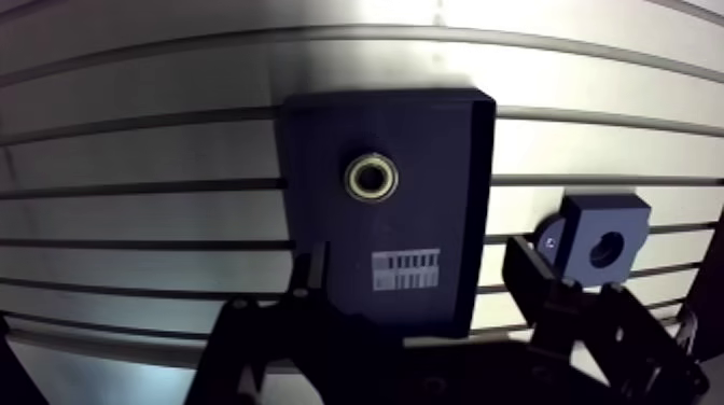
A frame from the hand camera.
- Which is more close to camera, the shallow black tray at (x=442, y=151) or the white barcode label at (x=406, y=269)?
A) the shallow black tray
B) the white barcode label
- A
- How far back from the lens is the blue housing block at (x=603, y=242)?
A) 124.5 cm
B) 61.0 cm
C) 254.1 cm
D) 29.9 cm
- D
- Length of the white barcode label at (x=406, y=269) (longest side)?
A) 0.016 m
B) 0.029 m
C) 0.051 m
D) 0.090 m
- C
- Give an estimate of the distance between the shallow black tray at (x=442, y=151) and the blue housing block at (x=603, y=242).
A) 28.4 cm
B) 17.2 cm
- B
